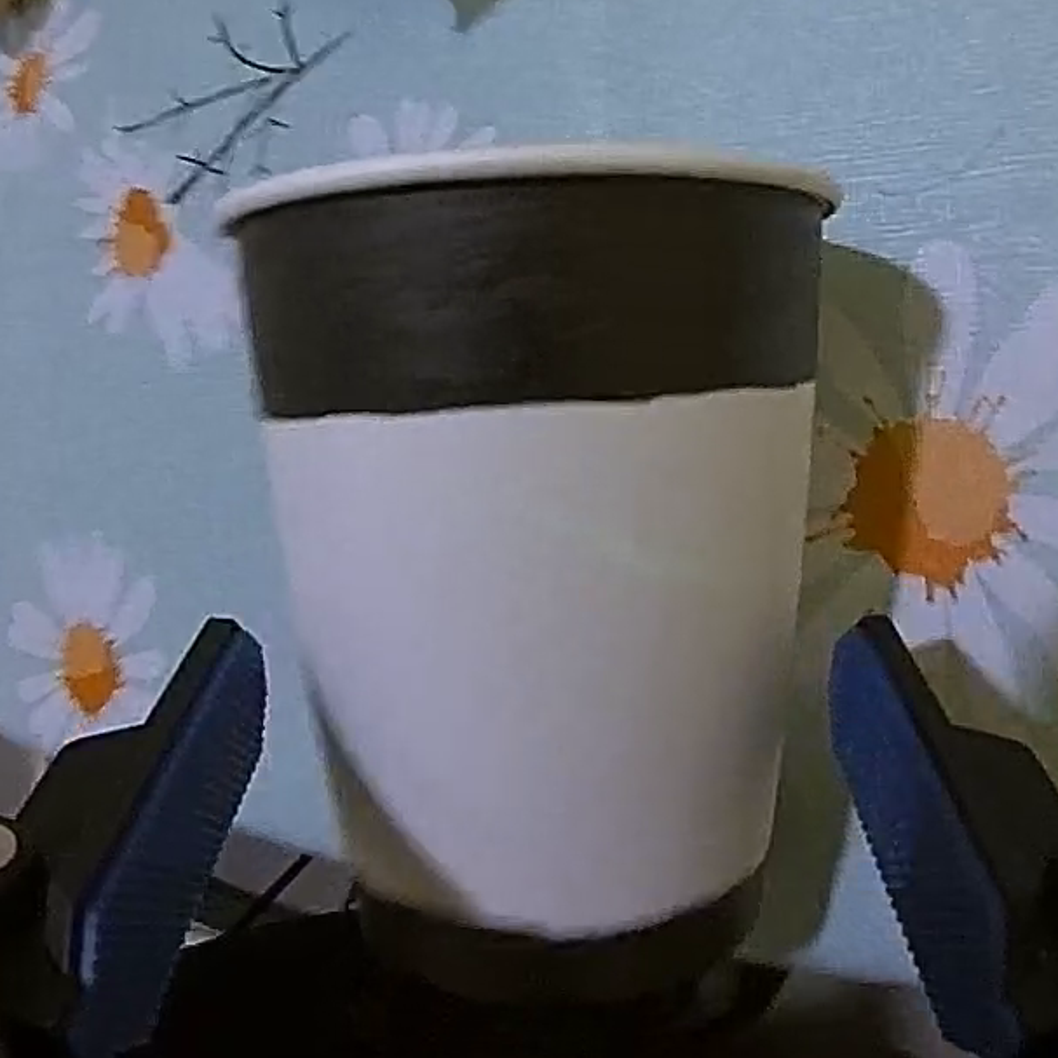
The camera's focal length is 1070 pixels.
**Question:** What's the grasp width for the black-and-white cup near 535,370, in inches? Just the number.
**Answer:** 2.1

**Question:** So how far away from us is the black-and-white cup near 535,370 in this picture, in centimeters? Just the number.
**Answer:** 9.5

